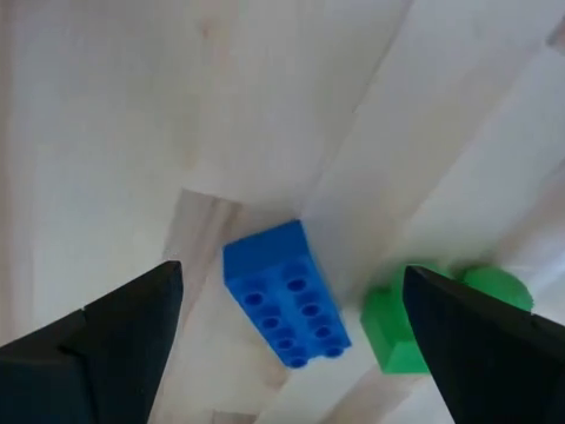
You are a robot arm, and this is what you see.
| distance, fingertips to the blue brick | 1.2 inches |
